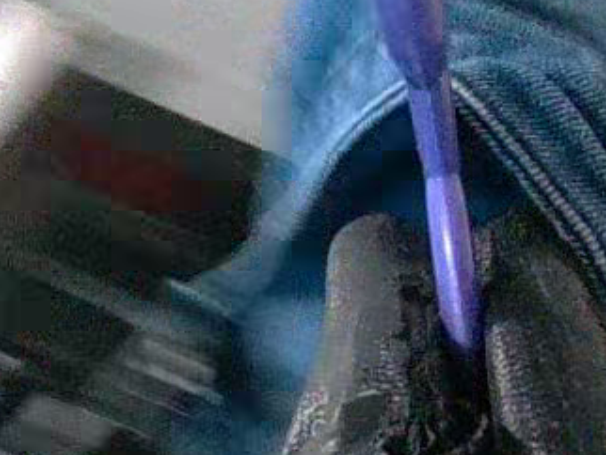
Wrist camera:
Query: How far away from the viewer does the point at 550,390 sit, in millimeters? No need to be exact. Digits only.
Result: 61
Query: Which of the point at 518,333 or the point at 605,251 is the shorter distance from the camera?
Result: point at 518,333
Query: Please verify whether the lens is less than 160 mm from the point at 501,141.
Result: yes
